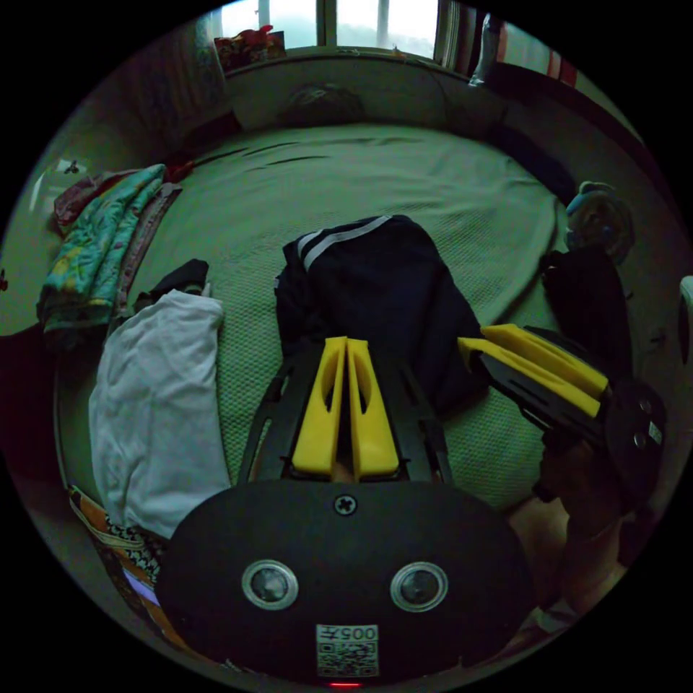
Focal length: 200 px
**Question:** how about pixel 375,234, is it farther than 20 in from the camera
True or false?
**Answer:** false

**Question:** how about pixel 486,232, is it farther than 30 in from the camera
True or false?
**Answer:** false

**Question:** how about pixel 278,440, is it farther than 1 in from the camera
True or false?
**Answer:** true

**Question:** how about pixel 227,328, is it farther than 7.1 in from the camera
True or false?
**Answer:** true

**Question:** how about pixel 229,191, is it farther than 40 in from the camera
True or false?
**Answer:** false

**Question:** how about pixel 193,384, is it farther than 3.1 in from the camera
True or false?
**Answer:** true

